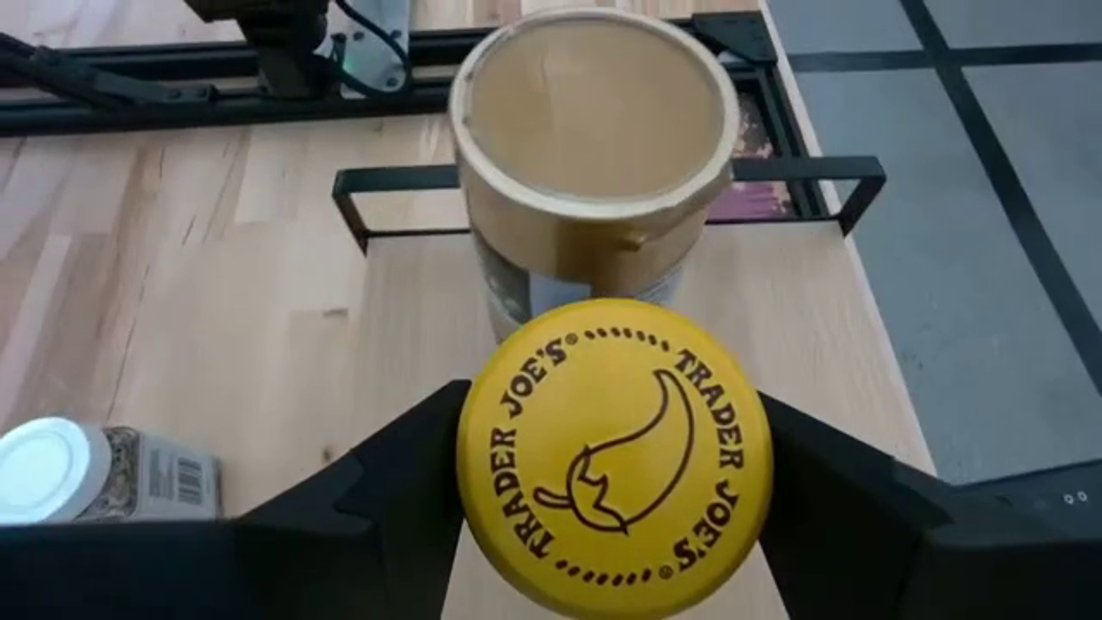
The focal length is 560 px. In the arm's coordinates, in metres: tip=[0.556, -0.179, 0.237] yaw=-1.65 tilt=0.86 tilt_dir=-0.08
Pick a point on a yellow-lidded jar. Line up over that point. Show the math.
Yellow-lidded jar: at (613, 457)
Spot straight below the gripper: (607, 409)
Gap right in the picture: about -0.002 m
Gap up in the picture: about -0.016 m
Picture right, in the arm's axes = (cos(yaw), sin(yaw)) = (cos(-1.65), sin(-1.65)) = (-0.079, -0.997)
Picture up, in the arm's axes = (-sin(yaw), cos(yaw)) = (0.997, -0.079)
Move = gap right * picture right + gap up * picture up = -0.002 * (-0.079, -0.997) + (-0.016) * (0.997, -0.079) = (-0.016, 0.003) m
Target = tip + move = (0.556, -0.179) + (-0.016, 0.003) = (0.540, -0.176) m
Distance to move = sqrt((-0.016)^2 + 0.003^2) = 0.016 m
Lined up before the move (within 0.02 m)? 0.016 < 0.02, so yes
